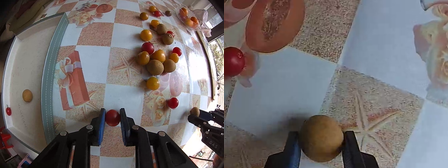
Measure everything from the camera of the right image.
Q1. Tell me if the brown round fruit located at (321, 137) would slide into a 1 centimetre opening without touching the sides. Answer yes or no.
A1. No

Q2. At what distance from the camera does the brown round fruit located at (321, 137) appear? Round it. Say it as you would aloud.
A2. Eleven centimetres

